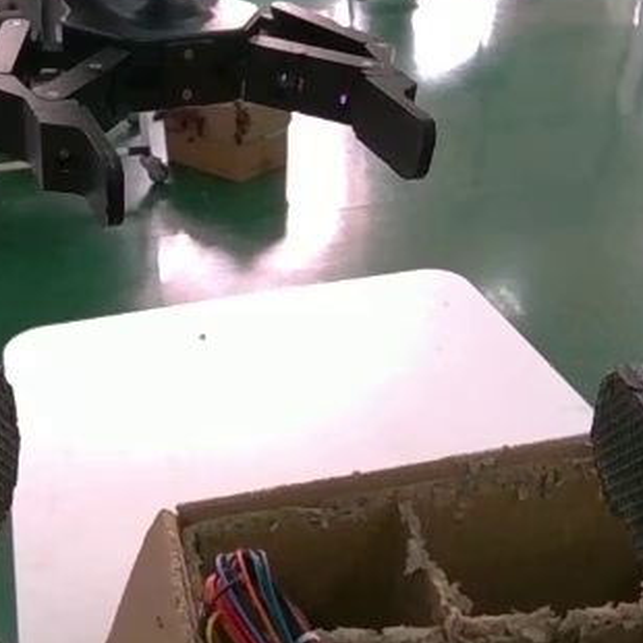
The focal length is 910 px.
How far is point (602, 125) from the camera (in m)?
3.647
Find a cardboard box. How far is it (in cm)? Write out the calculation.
Position in the image: (225, 137)
Opposite edges: (166, 141), (287, 141)
Span in pixels = 287 - 166 = 121 px
Physical span ≈ 45.8 cm
Depth = focal length · physical span / span in pixels = 910 · 45.8 / 121 = 344.4 cm
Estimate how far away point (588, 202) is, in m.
3.069
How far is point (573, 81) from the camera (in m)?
4.060
